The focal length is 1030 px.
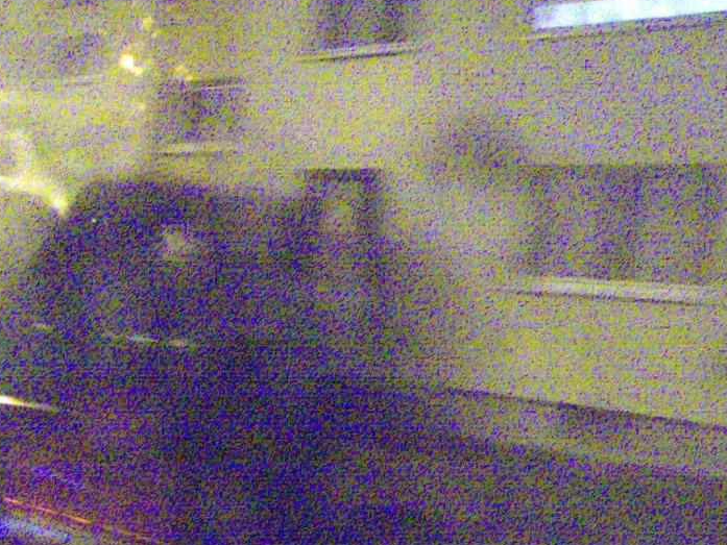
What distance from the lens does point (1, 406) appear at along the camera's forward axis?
2.36 meters

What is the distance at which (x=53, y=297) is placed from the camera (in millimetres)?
2525

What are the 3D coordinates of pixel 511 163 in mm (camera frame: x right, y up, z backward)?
(1718, 1199, -11870)

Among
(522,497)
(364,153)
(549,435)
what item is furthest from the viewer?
(364,153)

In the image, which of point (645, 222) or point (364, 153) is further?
point (364, 153)

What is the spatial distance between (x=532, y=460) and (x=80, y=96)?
35.1 feet

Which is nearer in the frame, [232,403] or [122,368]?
[122,368]

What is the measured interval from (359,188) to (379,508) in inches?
438

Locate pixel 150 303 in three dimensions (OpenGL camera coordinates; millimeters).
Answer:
(-493, -76, -2495)

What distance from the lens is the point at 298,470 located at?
2796 mm

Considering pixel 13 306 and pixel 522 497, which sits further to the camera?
pixel 522 497

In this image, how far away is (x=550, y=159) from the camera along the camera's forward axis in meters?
11.6

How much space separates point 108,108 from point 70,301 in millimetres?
15142

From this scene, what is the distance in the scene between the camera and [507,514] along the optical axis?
818 centimetres

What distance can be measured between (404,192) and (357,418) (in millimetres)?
9848

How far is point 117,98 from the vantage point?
55.4 ft

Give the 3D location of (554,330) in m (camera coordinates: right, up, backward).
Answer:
(2.12, -0.63, -11.26)

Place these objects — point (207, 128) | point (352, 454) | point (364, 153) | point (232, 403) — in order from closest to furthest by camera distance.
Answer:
point (232, 403)
point (352, 454)
point (364, 153)
point (207, 128)

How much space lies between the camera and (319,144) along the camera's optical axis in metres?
13.9

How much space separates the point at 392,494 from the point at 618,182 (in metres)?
9.10

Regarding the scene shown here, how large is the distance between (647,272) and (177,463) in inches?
372

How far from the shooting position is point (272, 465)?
2704 millimetres

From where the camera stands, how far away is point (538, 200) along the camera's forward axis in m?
12.2
